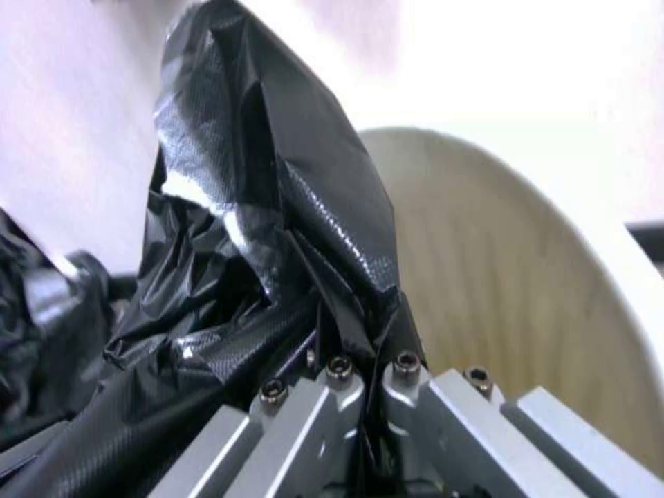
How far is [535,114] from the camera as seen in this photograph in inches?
13.84

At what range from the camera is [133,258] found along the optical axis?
0.616 metres

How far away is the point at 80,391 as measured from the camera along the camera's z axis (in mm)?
537

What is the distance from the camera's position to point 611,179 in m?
0.382

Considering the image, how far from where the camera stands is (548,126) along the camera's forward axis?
358 mm

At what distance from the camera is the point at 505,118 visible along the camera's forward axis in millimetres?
359
